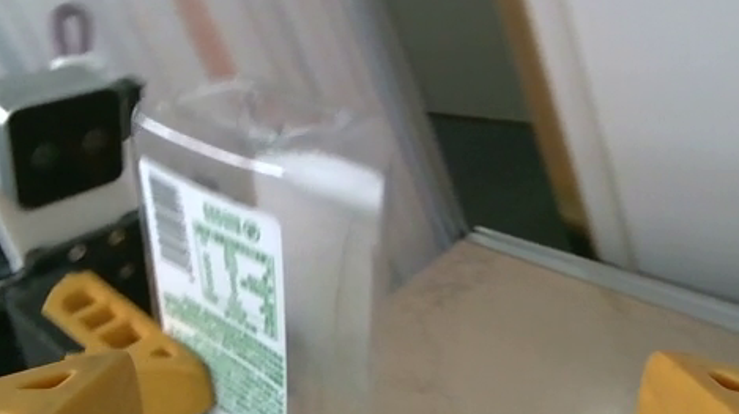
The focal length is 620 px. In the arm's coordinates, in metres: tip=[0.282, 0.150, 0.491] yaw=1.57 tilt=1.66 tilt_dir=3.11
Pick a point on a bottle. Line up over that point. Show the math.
Bottle: at (263, 183)
Where the gripper would land: below the picture
Offset right in the picture ≈ -0.025 m
Offset up in the picture ≈ 0.055 m
Picture right, in the arm's axes = (cos(yaw), sin(yaw)) = (cos(1.57), sin(1.57)) = (0.001, 1.000)
Picture up, in the arm's axes = (-sin(yaw), cos(yaw)) = (-1.000, 0.001)
Move = offset right × picture right + offset up × picture up = -0.025 × (0.001, 1.000) + 0.055 × (-1.000, 0.001) = (-0.055, -0.025) m
New position = tip + move = (0.282, 0.150) + (-0.055, -0.025) = (0.227, 0.125) m
Length of the move = √((-0.055)² + (-0.025)²) = 0.060 m
Lined up before the move (within 0.02 m)? 0.060 ≥ 0.02, so no
